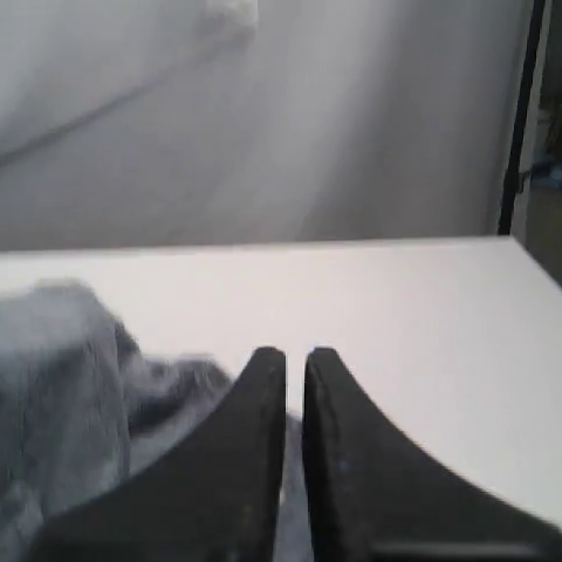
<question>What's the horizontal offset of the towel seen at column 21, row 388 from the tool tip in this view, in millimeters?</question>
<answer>left: 164 mm</answer>
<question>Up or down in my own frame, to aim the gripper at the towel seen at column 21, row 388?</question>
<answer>down</answer>
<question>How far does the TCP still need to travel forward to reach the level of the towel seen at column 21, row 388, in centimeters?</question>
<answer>21.0 cm</answer>
